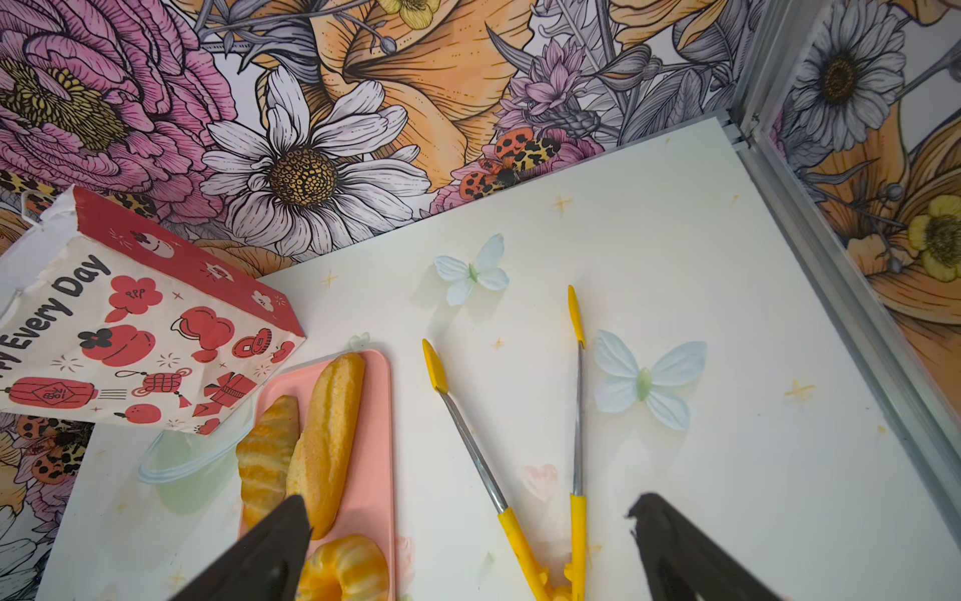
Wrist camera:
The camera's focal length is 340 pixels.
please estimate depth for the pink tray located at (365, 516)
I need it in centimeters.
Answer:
38.5cm
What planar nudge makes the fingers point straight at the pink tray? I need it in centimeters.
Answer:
12.4cm to the left and 27.7cm down
